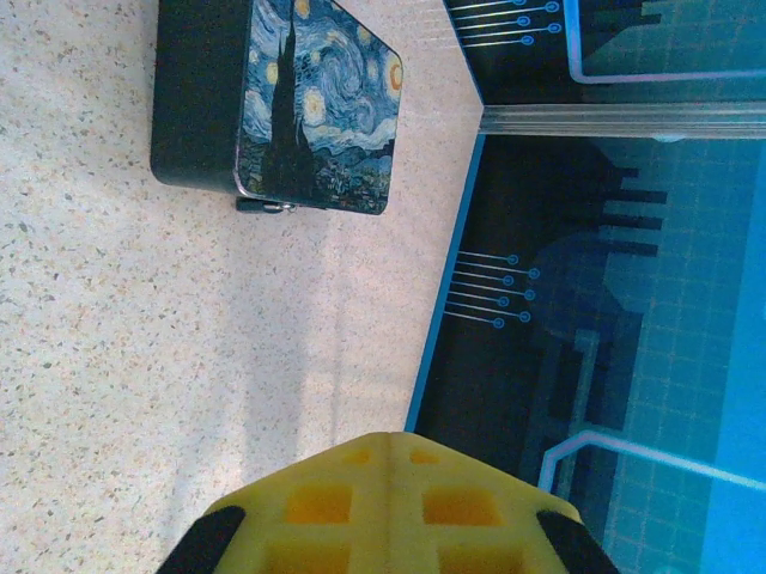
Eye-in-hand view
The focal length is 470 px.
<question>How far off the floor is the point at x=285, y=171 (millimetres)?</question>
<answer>75 millimetres.</answer>
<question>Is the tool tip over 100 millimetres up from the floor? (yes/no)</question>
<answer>Yes.</answer>
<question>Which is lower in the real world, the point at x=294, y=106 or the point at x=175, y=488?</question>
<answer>The point at x=175, y=488.</answer>
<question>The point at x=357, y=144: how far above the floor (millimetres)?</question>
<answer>75 millimetres.</answer>
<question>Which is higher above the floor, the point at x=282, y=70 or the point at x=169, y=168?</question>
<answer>The point at x=282, y=70.</answer>
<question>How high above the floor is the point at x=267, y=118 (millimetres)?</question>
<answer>74 millimetres.</answer>
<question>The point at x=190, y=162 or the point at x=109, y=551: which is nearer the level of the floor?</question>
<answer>The point at x=109, y=551.</answer>
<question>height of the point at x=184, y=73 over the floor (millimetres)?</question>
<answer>27 millimetres.</answer>
